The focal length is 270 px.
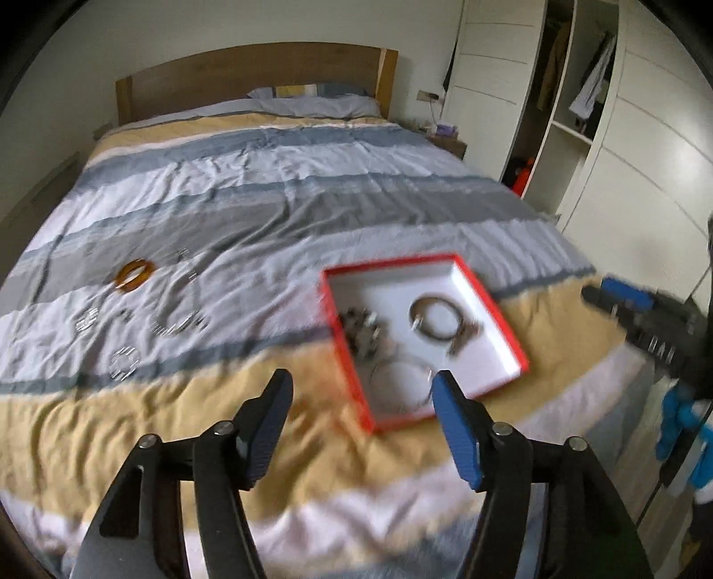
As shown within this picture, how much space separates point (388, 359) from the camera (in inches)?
12.16

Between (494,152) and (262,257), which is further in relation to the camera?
(494,152)

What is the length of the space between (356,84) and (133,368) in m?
1.884

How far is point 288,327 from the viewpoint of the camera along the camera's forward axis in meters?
0.316

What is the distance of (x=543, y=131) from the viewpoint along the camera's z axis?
1189 mm

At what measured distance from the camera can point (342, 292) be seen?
1.190 ft

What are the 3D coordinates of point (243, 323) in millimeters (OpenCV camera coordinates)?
(-143, 23, 308)

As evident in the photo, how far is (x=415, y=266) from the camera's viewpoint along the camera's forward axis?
38.5 cm

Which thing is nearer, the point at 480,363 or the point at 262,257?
the point at 480,363

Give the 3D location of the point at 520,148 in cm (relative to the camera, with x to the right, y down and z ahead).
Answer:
(97.6, -95.8, 129.1)

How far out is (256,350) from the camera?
0.286 metres

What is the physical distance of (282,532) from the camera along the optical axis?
16.2 centimetres

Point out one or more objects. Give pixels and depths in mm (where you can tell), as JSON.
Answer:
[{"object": "striped duvet", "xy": [268, 192], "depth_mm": 542}, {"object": "amber bangle", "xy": [135, 275]}]

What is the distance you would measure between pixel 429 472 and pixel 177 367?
0.289 m

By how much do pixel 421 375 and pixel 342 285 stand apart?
15.4cm

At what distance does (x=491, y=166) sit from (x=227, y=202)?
63.47 inches

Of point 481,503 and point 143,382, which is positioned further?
point 143,382

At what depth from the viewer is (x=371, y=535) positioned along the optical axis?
172mm
